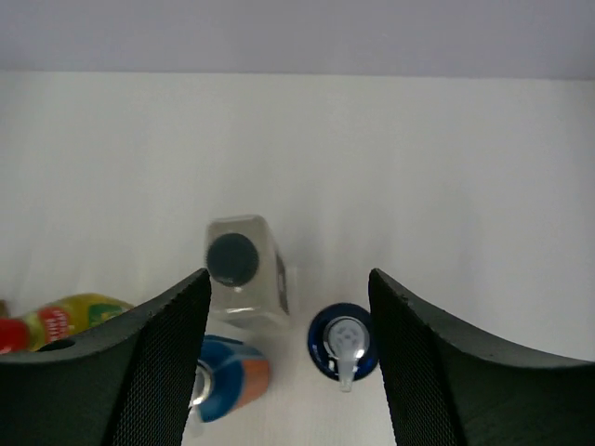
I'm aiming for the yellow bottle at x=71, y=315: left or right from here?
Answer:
left
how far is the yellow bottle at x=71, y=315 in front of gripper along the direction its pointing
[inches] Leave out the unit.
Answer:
1.7
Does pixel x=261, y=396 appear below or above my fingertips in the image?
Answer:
below
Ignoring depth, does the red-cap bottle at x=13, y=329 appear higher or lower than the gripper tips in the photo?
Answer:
lower
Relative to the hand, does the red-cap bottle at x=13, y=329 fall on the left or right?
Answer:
left
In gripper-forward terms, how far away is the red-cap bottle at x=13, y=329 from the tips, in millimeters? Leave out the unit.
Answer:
15
